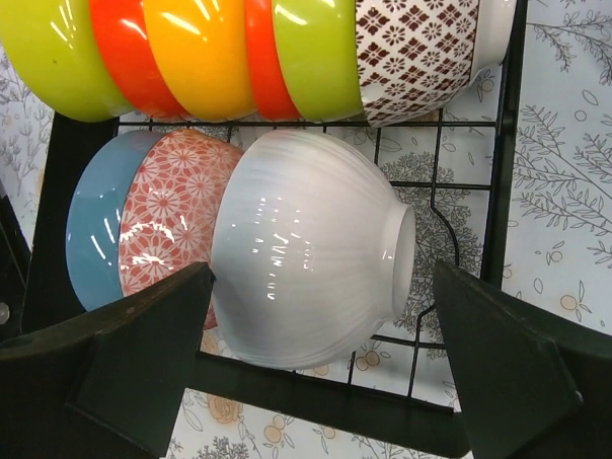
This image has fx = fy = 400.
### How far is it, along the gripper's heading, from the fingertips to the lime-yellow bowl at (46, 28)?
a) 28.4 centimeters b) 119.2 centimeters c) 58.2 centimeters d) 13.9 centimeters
d) 13.9 centimeters

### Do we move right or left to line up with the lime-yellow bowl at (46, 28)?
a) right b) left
b) left

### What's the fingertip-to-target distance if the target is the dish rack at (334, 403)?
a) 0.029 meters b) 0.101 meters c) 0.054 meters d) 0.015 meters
b) 0.101 meters

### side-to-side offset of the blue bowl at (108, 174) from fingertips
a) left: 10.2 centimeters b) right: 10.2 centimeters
a) left: 10.2 centimeters

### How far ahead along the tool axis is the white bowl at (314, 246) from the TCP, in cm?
0.7 centimeters

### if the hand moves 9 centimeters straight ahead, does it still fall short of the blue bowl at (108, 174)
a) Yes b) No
b) No

